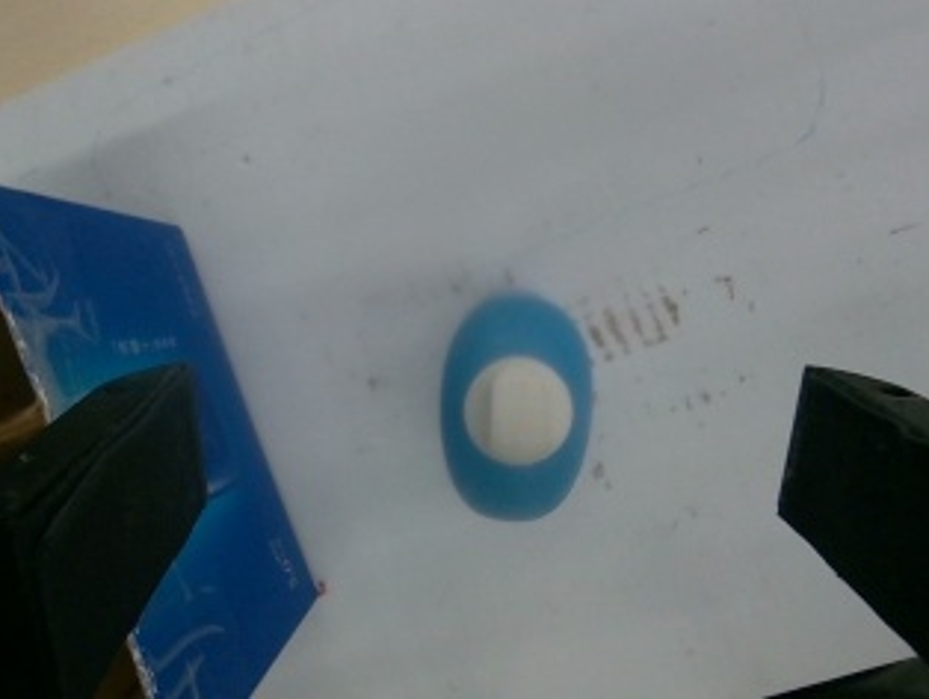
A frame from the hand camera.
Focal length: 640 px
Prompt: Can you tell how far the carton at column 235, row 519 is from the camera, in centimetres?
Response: I'd say 34.0 centimetres.

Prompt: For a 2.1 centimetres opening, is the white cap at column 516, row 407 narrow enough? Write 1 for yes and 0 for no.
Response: 0

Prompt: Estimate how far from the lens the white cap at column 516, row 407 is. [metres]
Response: I'd estimate 0.191 metres.

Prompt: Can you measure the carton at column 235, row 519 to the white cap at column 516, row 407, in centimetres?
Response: Just about 21.0 centimetres.

